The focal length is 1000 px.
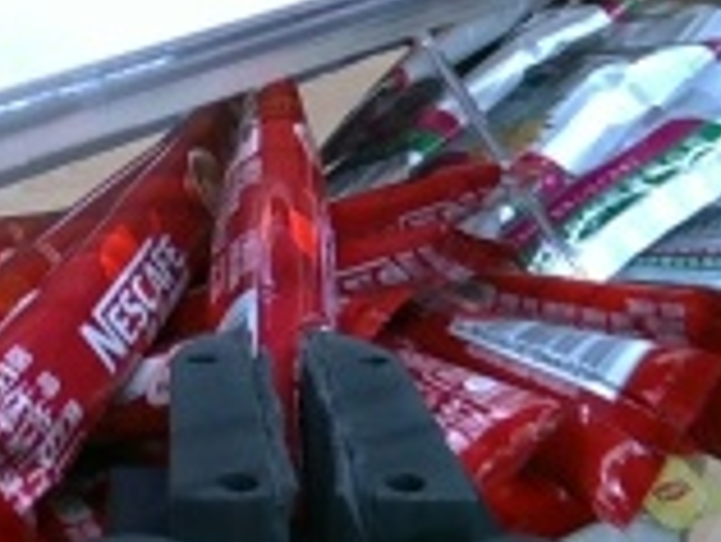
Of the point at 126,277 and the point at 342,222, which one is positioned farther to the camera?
the point at 342,222

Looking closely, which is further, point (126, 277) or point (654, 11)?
point (654, 11)

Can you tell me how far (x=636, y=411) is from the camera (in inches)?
5.81

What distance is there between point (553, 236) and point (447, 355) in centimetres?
3.1

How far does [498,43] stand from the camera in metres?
0.236

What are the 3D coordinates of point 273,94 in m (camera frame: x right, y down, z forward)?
(-0.016, -0.031, 0.179)

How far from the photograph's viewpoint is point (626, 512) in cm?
14.5

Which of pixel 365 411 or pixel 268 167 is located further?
pixel 268 167

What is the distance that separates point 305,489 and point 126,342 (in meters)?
0.054

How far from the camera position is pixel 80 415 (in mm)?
129

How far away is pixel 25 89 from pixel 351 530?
0.090 m

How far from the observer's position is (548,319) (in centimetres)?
17.2

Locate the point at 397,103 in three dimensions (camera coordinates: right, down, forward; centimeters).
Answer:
(0.6, -3.4, 21.4)

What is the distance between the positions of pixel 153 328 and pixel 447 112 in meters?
0.079

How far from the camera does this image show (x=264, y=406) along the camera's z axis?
0.309 ft

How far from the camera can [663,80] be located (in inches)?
8.74

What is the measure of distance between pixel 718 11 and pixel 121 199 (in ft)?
0.474

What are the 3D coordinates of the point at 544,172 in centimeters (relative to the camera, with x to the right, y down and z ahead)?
(3.5, -1.9, 20.9)

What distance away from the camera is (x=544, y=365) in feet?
0.508

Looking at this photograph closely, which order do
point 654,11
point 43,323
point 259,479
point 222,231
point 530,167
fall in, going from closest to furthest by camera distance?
point 259,479 < point 43,323 < point 222,231 < point 530,167 < point 654,11

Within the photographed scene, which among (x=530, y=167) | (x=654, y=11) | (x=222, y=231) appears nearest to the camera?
(x=222, y=231)

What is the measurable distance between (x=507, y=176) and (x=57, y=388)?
7.8 centimetres

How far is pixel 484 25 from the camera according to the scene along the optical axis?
0.763 ft
